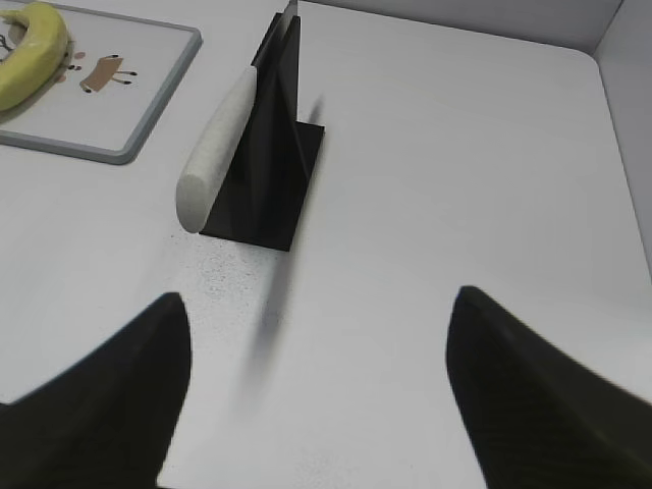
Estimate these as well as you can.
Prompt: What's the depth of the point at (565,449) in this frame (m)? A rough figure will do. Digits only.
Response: 0.07

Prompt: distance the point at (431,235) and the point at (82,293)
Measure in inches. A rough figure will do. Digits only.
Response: 11

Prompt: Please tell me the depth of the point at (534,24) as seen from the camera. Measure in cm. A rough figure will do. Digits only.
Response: 63

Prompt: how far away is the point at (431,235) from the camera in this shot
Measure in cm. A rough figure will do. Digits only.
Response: 43

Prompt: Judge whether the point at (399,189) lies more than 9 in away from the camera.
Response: Yes.

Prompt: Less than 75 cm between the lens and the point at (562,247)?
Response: Yes.

